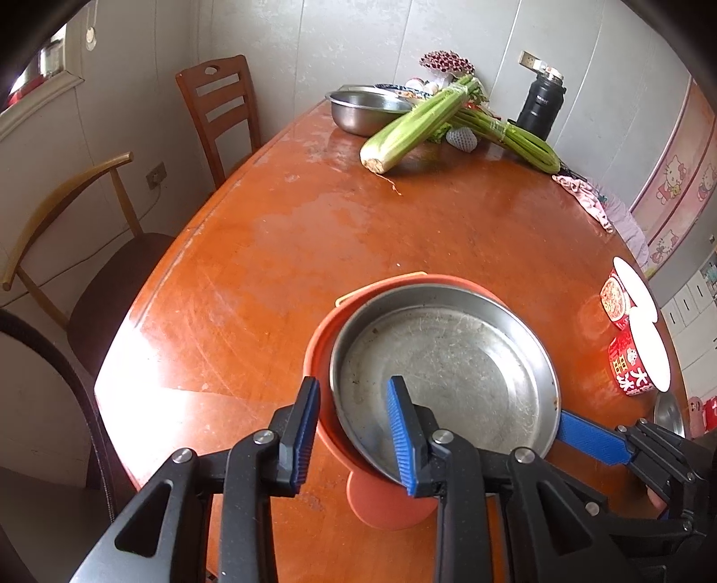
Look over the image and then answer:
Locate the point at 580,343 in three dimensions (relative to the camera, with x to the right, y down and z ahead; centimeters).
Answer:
(24.0, 3.2, 22.1)

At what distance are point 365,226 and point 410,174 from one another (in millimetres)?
152

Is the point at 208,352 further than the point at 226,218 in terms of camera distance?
No

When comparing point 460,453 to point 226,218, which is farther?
point 226,218

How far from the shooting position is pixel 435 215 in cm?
29.6

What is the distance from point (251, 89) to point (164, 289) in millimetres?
1145

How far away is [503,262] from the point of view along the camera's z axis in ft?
0.88

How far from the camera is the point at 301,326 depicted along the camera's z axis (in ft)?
0.64

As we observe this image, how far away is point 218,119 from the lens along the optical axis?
0.71 metres

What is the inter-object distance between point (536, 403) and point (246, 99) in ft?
4.25

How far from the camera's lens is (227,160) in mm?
1068

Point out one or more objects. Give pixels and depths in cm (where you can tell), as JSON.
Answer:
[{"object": "orange plastic bowl", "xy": [321, 354], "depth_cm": 14.5}, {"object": "round steel plate", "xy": [448, 363], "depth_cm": 15.4}, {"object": "black flask", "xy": [540, 108]}, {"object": "steel bowl", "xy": [363, 108], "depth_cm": 34.7}]

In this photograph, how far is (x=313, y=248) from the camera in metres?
0.24

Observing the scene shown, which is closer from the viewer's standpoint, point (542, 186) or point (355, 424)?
point (355, 424)

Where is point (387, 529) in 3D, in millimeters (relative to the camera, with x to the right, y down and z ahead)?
(15, 102, 100)

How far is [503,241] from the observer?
291 mm

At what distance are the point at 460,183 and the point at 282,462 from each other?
41.3cm

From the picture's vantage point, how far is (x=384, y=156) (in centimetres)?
30.4
